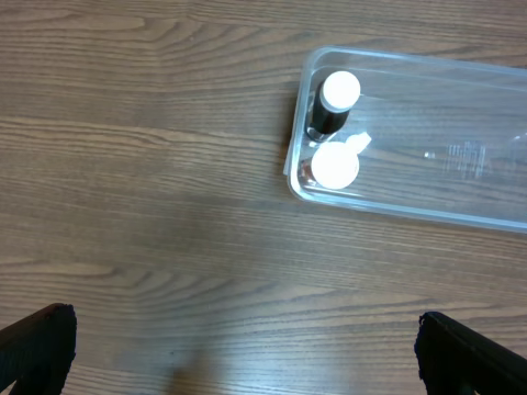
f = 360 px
Seen from the gripper's frame, the fingertips reach the dark bottle at column 337, row 93 by moving 7.4 centimetres right, 2.2 centimetres up and 22.0 centimetres forward.
